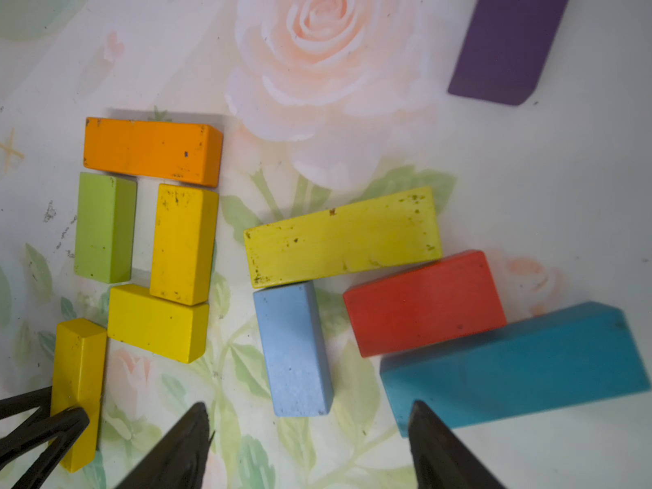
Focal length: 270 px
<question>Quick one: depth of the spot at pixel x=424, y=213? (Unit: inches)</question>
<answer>It's roughly 4.6 in from the lens.</answer>
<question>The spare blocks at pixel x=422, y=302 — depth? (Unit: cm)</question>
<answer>It's about 11.8 cm away.</answer>
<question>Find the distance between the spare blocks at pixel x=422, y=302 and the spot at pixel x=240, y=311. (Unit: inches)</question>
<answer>My estimate is 3.9 in.</answer>
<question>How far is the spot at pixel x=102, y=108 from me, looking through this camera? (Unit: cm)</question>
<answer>Maybe 17.0 cm.</answer>
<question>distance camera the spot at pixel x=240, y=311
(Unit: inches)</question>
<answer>Maybe 6.1 in.</answer>
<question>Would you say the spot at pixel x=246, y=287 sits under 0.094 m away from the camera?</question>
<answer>No</answer>
